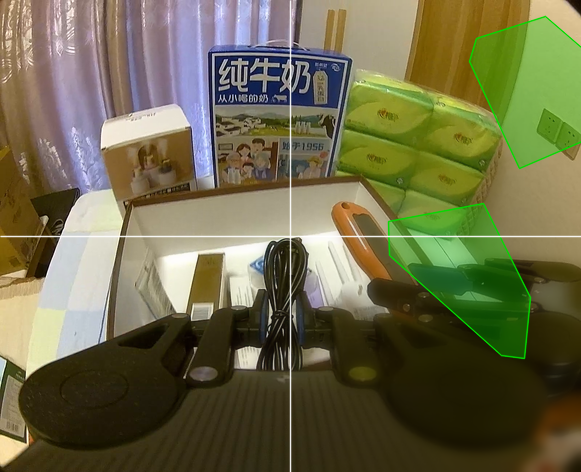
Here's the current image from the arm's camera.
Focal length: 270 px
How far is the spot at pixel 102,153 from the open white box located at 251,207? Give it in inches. 8.8 inches
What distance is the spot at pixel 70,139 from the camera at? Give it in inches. 40.7 inches
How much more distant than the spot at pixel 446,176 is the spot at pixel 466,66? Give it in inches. 3.7 inches
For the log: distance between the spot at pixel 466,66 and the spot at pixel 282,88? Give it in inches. 20.8 inches
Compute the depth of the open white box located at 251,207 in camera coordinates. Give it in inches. 14.9 inches
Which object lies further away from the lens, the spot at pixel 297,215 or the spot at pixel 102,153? the spot at pixel 297,215
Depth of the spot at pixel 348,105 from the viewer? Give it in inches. 14.8 inches
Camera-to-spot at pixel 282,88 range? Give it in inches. 15.2 inches
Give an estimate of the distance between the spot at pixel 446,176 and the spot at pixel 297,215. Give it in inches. 10.4 inches
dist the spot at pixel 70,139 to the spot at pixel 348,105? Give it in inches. 55.6 inches
